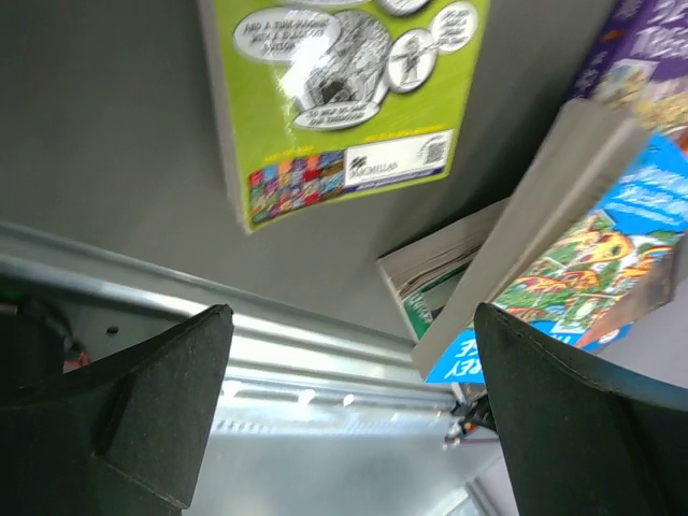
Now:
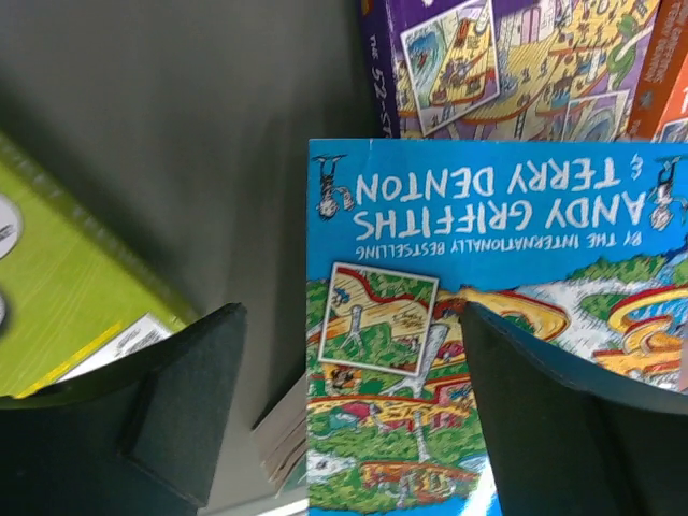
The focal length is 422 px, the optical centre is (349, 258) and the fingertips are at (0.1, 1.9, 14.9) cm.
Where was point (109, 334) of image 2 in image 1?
[433, 128]
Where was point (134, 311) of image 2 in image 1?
[452, 122]
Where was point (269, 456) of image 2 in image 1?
[399, 274]
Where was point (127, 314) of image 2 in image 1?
[448, 121]
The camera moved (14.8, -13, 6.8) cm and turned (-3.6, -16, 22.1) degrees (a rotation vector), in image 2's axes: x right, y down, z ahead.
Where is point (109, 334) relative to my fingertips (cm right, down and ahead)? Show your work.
Match in image 1: (433, 128)
Lens distortion: small
Corrected for the turn = (433, 128) rotated by (3.6, 16, -22.1) degrees = (497, 38)
Parallax in x = 497 − 109 = 388 px
Pixels from centre = 497 − 349 = 148 px
Depth = (focal length × move right − pixels from centre × move ahead) / parallax = (422 × 14.8 − 148 × 6.8) / 388 = (6245.6 − 1006.4) / 388 = 5239.2 / 388 = 13.5 cm
Right of the camera = (x − centre x) × depth / focal length = (109 − 349) × 13.5 / 422 = -7.7 cm
Down from the camera = (y − centre y) × depth / focal length = (334 − 258) × 13.5 / 422 = 2.4 cm
Offset = (right, down, depth) − fingertips = (-7.7, 2.4, 13.5) − (0.1, 1.9, 14.9) = (-7.8, 0.5, -1.4) cm
If I closed now, would that point be between the fingertips? no
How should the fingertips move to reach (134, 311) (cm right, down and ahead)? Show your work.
Match in image 1: (452, 122)
Lens distortion: small
Corrected for the turn = (452, 122) rotated by (3.6, 16, -22.1) degrees = (516, 21)
Parallax in x = 516 − 134 = 382 px
Pixels from centre = 516 − 349 = 167 px
Depth = (focal length × move right − pixels from centre × move ahead) / parallax = (422 × 14.8 − 167 × 6.8) / 382 = (6245.6 − 1135.6) / 382 = 5110 / 382 = 13.4 cm
Right of the camera = (x − centre x) × depth / focal length = (134 − 349) × 13.4 / 422 = -6.8 cm
Down from the camera = (y − centre y) × depth / focal length = (311 − 258) × 13.4 / 422 = 1.7 cm
Offset = (right, down, depth) − fingertips = (-6.8, 1.7, 13.4) − (0.1, 1.9, 14.9) = (-6.9, -0.2, -1.5) cm
If I closed now, would that point be between the fingertips? no
